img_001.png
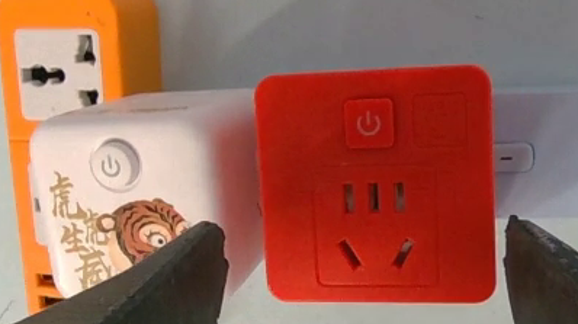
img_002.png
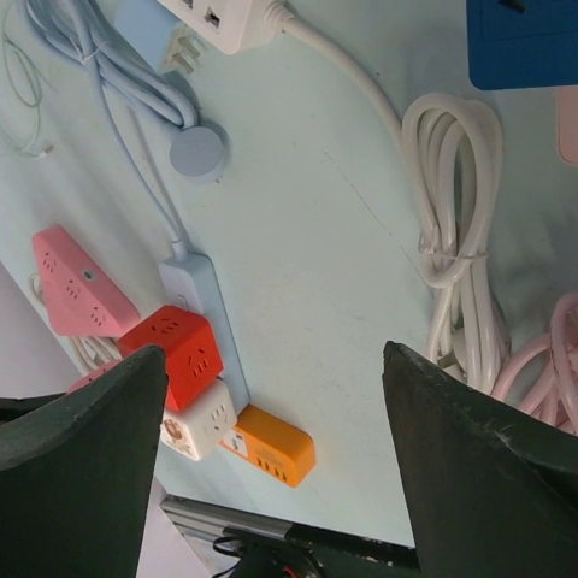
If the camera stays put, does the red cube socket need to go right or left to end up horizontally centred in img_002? right
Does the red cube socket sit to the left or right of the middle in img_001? right
